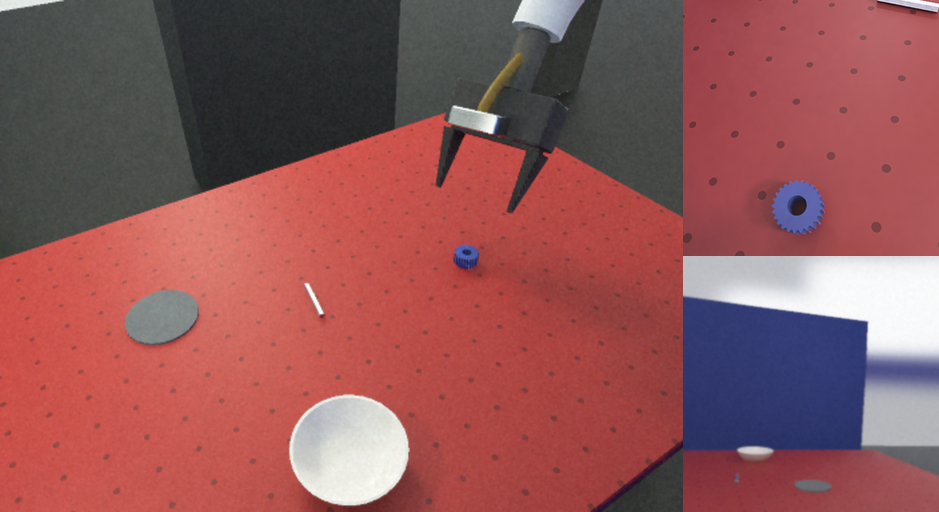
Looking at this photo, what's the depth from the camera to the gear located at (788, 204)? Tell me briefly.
Its depth is about 163 mm.
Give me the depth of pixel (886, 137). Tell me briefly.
Roughly 192 mm from the viewpoint.
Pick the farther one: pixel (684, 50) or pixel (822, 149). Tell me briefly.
The more distant is pixel (684, 50).
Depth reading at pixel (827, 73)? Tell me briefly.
About 229 mm from the camera.
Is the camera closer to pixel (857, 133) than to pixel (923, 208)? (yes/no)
no
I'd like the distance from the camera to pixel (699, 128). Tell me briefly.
That's 219 mm.
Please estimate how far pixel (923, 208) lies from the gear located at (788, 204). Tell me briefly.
~92 mm
